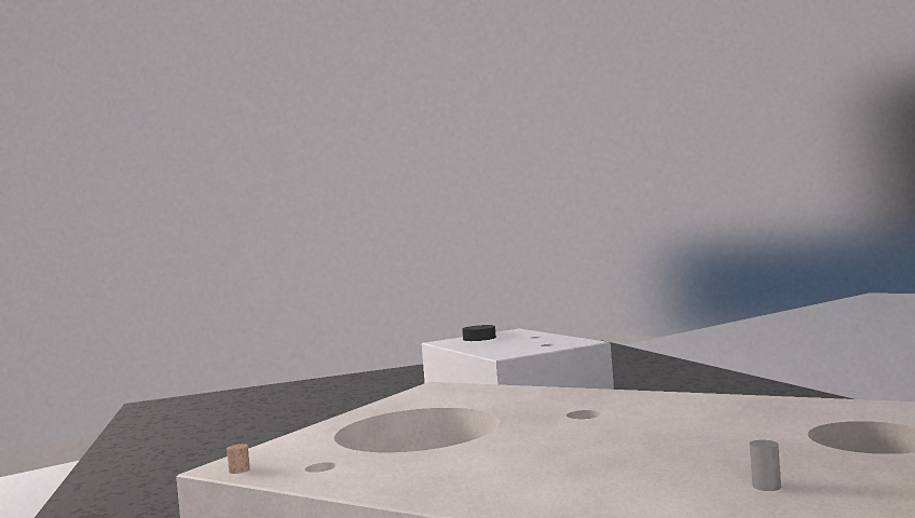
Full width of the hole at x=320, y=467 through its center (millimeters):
8
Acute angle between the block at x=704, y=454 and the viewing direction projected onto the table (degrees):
57
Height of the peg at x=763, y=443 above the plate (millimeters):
9
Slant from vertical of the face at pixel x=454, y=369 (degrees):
0
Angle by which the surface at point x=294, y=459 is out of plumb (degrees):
90
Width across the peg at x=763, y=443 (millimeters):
6
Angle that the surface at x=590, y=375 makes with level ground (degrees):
90
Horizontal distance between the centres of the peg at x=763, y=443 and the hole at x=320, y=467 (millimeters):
113
